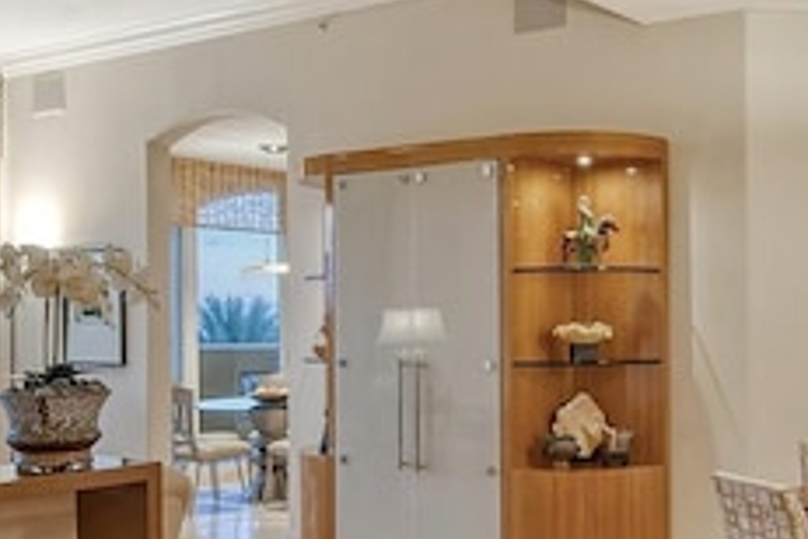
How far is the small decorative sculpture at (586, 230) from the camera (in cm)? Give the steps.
Opposite edges: (591, 198), (566, 263)
Actual size ~ 30.6 cm
Size in pixels = sqrt((591 - 566)**2 + (263 - 198)**2) = 70 px
Focal length ~ 1190 px
Depth = focal length * actual size / size in pixels = 1190 * 30.6 / 70 = 520.2 cm
